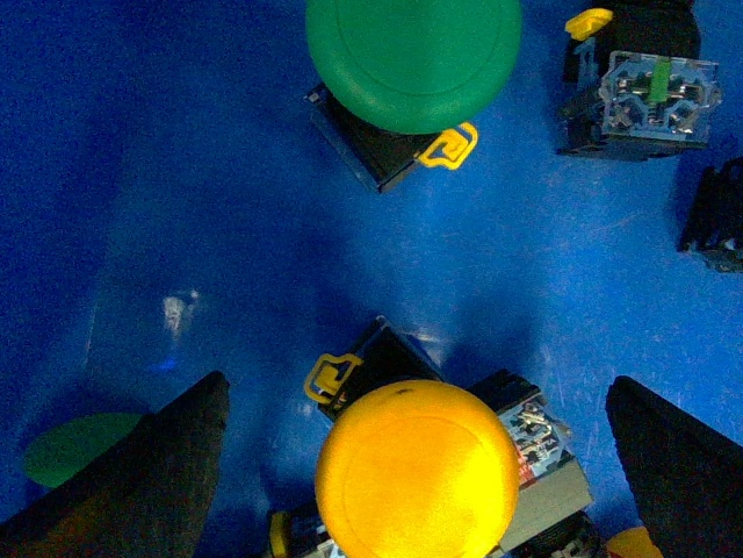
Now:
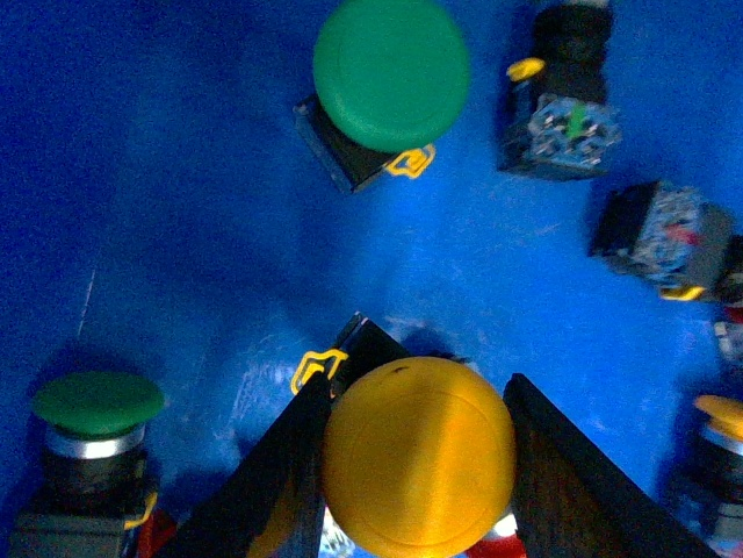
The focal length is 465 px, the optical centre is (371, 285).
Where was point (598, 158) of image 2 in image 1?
[691, 127]
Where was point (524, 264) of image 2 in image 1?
[596, 265]
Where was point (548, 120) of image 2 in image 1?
[623, 83]
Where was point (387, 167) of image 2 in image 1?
[419, 158]
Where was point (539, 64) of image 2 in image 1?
[607, 13]
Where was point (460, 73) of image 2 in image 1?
[503, 21]
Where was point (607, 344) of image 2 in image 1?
[709, 359]
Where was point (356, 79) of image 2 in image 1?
[363, 41]
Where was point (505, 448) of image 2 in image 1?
moved
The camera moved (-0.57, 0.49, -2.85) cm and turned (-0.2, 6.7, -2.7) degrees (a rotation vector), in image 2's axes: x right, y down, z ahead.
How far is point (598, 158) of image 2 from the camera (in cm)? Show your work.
In image 1: (691, 127)
Lens distortion: small
Without the rotation = (691, 127) rotated by (0.2, -6.7, 2.7) degrees = (623, 149)
Parallax in x = 623 - 598 = 25 px
Pixels from centre = 623 - 371 = 252 px
Depth = (focal length · move right - pixels from centre · move ahead) / parallax = (465 · (-0.57) - 252 · (-2.85)) / 25 = (-265.05 - (-718.2)) / 25 = 453.15 / 25 = 18.1 cm
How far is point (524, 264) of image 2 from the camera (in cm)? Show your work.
In image 1: (596, 265)
Lens distortion: small
Without the rotation = (596, 265) rotated by (0.2, -6.7, 2.7) degrees = (533, 273)
Parallax in x = 533 - 524 = 9 px, too small to triangulate
Depth by eye ≈ 20.1 cm
